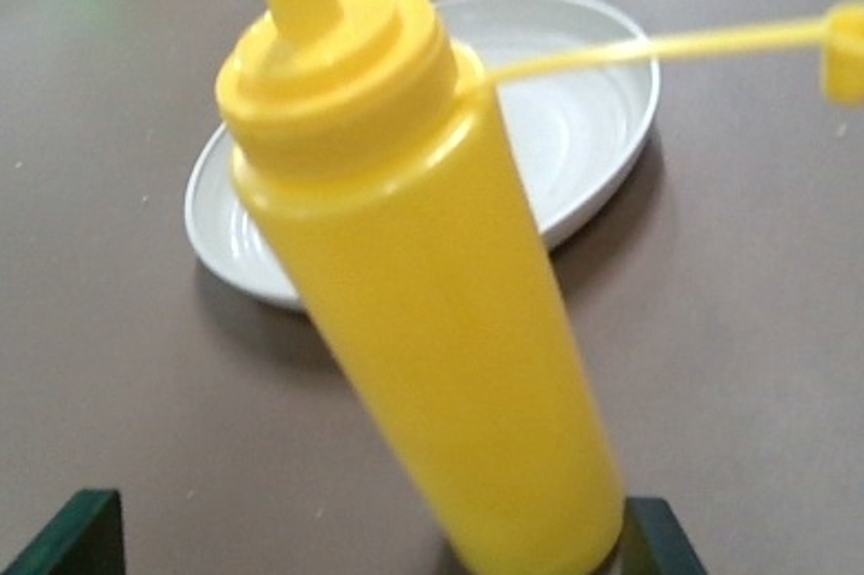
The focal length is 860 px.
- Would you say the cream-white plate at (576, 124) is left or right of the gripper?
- right
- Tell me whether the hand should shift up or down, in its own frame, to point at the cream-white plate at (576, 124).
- up
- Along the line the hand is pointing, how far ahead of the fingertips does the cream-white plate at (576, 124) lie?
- approx. 18.5 cm
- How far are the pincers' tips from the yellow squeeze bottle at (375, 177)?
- approx. 7.5 cm
